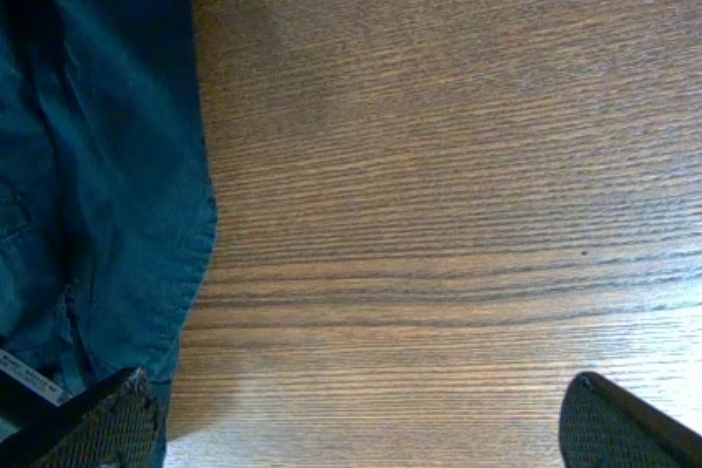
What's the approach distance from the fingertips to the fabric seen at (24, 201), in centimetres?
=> 14.6 centimetres
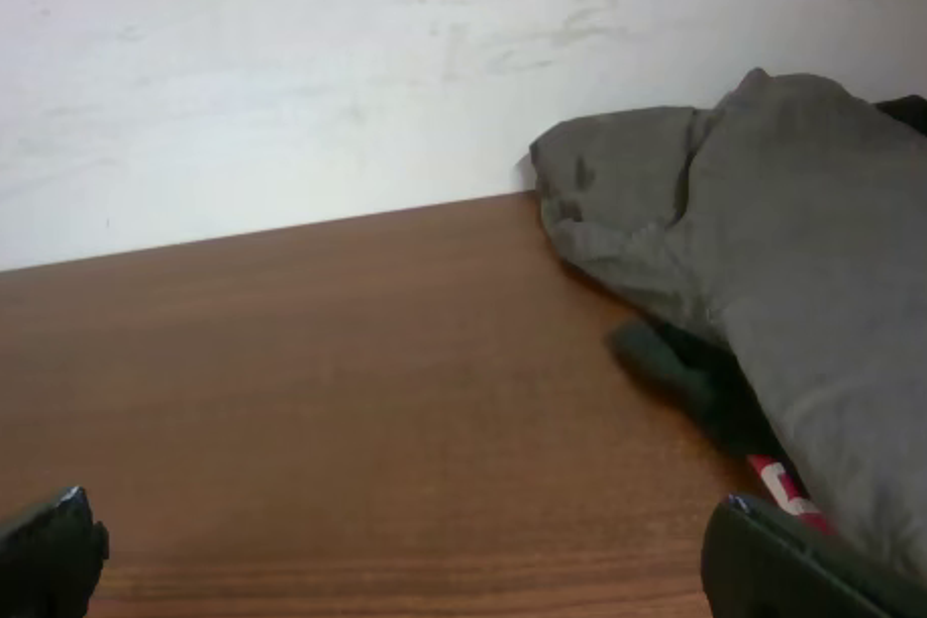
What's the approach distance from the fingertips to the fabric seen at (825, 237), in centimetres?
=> 27.2 centimetres
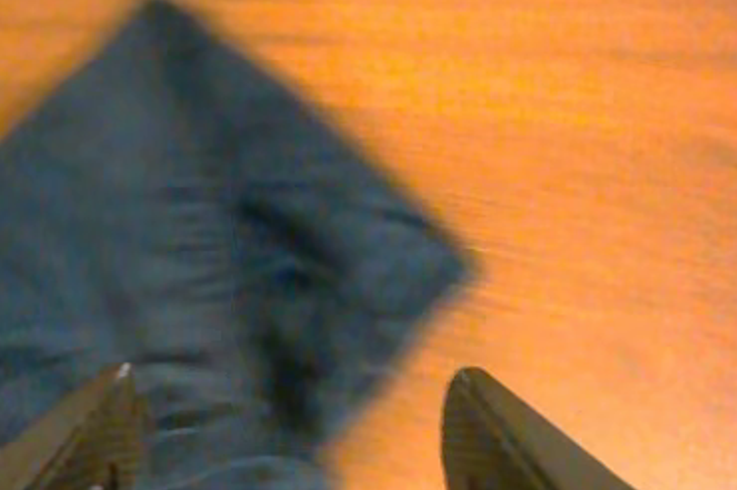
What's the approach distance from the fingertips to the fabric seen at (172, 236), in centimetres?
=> 23.7 centimetres
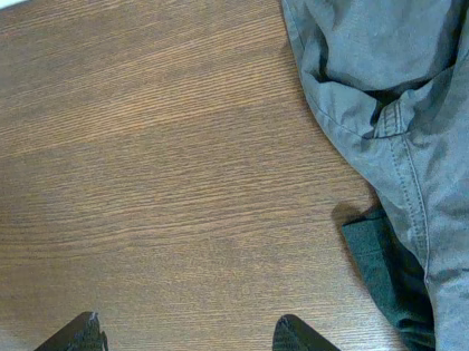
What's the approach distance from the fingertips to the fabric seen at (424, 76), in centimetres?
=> 17.9 centimetres
